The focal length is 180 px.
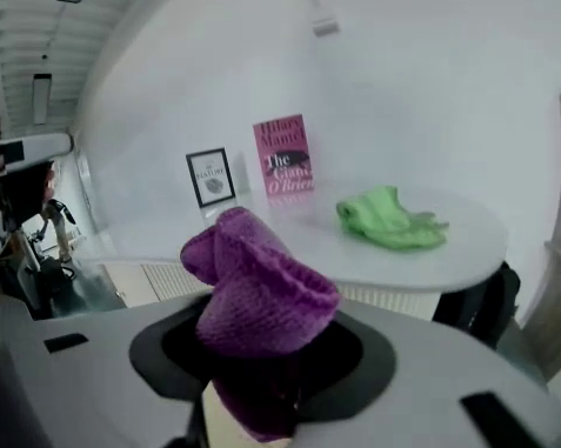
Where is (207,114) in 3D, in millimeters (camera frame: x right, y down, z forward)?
(-331, -503, 684)

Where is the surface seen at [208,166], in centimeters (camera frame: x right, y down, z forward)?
(-26.0, -20.8, 59.1)

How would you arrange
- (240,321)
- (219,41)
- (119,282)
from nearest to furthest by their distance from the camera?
(240,321) → (119,282) → (219,41)

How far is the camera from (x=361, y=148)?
54.0cm

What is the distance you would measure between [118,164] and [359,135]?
1854mm

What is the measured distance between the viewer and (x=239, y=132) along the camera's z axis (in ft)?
2.193

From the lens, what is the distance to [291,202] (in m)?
0.478

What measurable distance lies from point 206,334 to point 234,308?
2.2cm

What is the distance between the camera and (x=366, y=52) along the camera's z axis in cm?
39.8

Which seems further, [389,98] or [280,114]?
[280,114]

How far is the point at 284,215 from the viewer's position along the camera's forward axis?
40.0 centimetres

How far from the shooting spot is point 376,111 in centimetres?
47.3

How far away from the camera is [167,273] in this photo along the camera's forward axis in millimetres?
474

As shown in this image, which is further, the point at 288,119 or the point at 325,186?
the point at 325,186

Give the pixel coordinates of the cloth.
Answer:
[259, 300]

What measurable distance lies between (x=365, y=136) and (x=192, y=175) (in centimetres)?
60.6

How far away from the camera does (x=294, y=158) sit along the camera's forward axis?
0.530 metres

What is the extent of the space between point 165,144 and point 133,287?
2.705 ft
